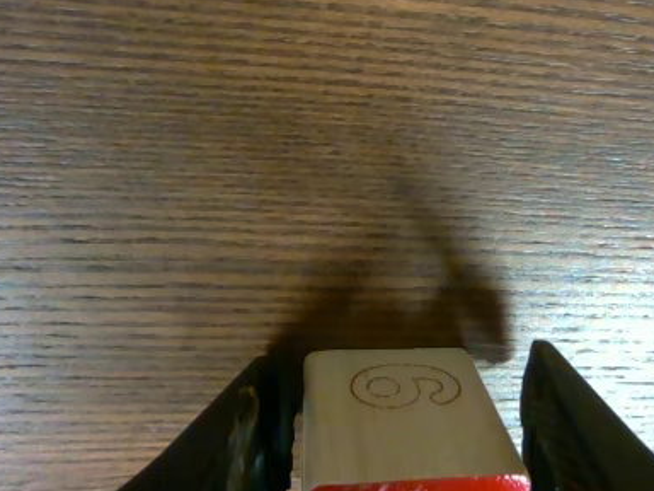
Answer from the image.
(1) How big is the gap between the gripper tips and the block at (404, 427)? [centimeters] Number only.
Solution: 1.7
